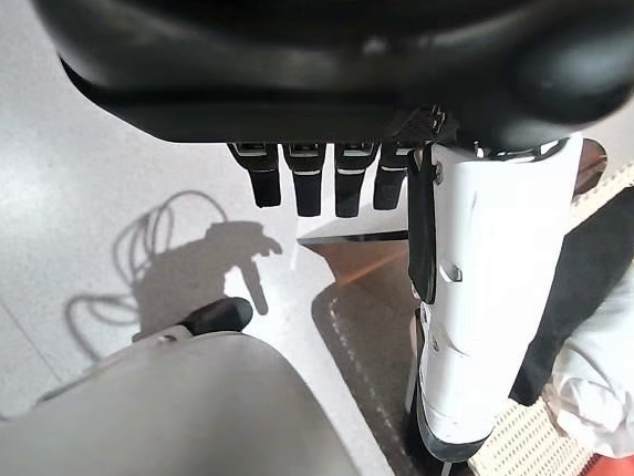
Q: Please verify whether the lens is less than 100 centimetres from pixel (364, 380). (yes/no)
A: Yes
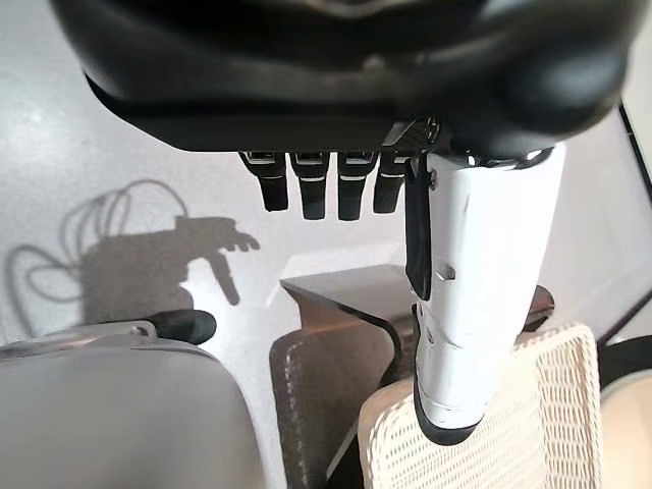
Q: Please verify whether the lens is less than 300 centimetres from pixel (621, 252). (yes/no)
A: Yes
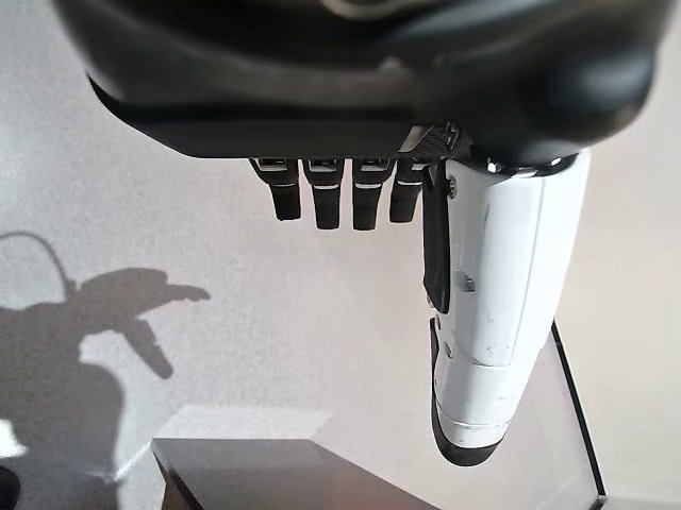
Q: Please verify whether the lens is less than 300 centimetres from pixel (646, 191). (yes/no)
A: Yes
